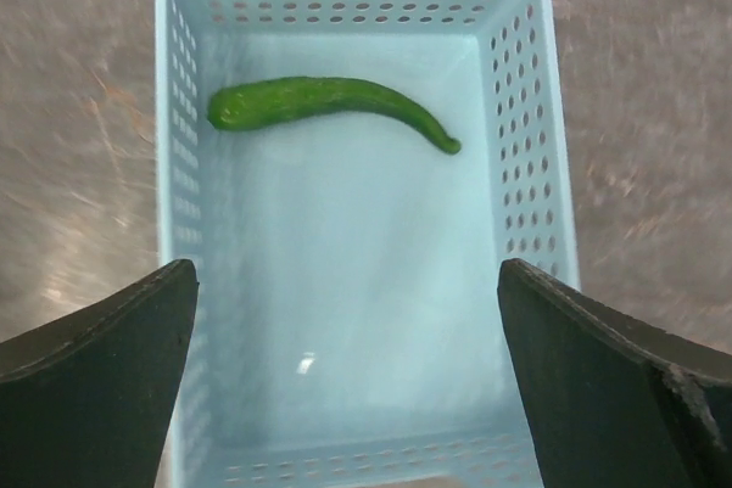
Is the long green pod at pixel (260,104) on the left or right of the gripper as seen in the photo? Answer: Left!
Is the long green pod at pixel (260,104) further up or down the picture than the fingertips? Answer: In the picture, the long green pod at pixel (260,104) appears further up.
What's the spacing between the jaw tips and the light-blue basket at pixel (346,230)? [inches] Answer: Approximately 7.6 inches.
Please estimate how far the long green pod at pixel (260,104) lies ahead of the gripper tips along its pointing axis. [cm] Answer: It's 16.7 centimeters.
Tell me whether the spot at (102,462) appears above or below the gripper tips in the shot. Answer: In the shot, the spot at (102,462) is below the gripper tips.
